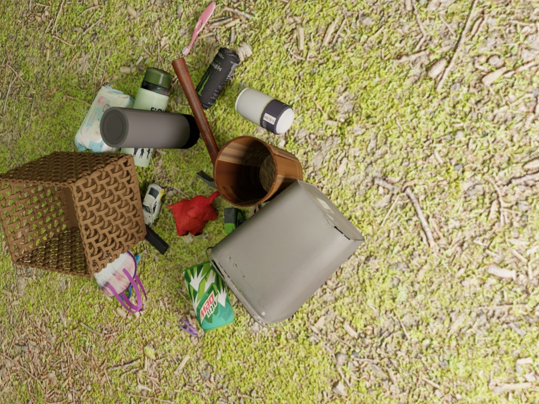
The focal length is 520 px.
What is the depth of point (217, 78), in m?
1.115
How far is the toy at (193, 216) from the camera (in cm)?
116.8
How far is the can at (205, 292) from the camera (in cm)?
114.5
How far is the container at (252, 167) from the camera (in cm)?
101.9
